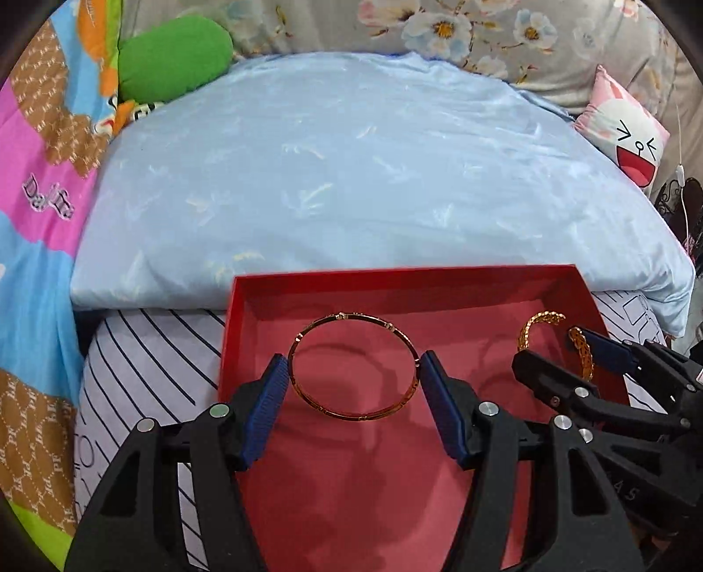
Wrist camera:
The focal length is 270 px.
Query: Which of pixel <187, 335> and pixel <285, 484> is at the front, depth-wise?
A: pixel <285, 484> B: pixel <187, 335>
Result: A
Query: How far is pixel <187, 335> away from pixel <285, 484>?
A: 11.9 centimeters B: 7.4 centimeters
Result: A
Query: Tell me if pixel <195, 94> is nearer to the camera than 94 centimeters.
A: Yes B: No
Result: A
